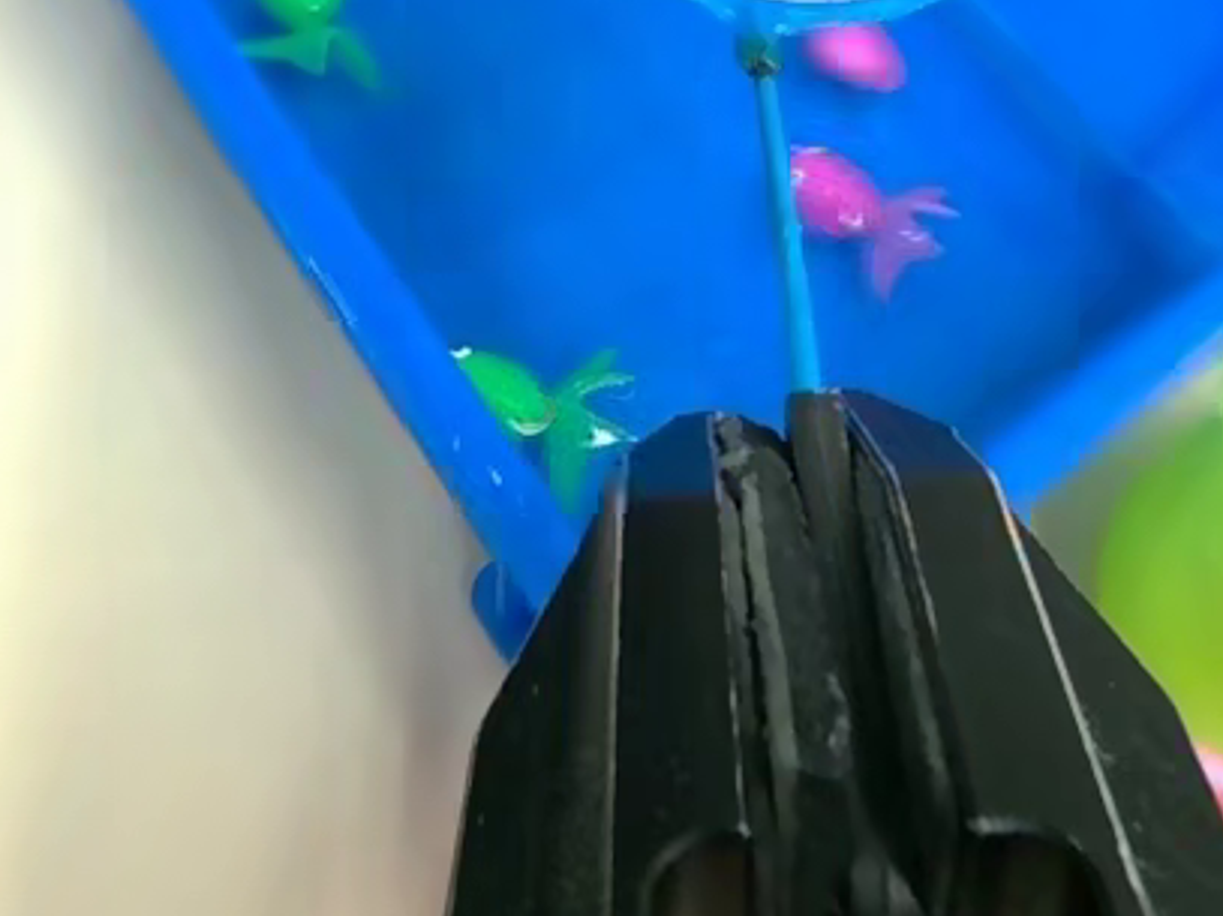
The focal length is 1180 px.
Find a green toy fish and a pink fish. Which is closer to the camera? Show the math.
Green toy fish: at (569, 427), depth ~ 22.4 cm
Pink fish: at (836, 199), depth ~ 25.4 cm
Comparison: 22.4 < 25.4
Answer: green toy fish
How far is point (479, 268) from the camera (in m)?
0.235
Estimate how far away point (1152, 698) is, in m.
0.063
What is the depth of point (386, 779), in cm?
20.1
